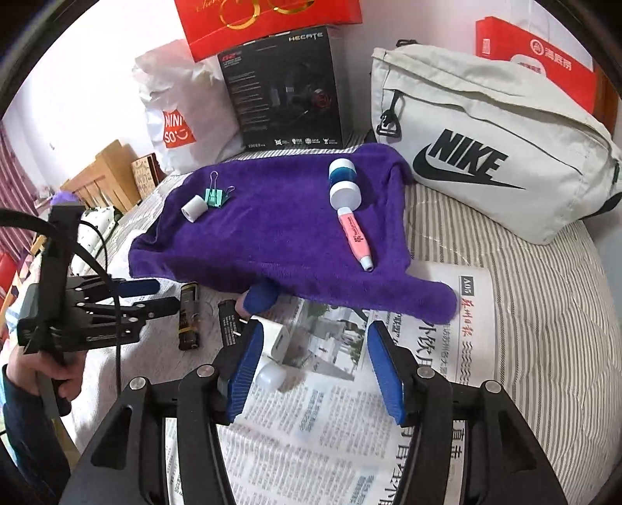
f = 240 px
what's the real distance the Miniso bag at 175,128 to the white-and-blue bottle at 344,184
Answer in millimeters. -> roughly 356 mm
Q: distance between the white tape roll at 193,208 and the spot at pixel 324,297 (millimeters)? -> About 244 mm apart.
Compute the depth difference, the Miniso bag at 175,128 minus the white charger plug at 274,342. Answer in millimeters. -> 174 mm farther.
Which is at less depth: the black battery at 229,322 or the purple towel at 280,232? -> The black battery is closer.
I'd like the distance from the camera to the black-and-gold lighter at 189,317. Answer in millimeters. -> That's 210 mm.
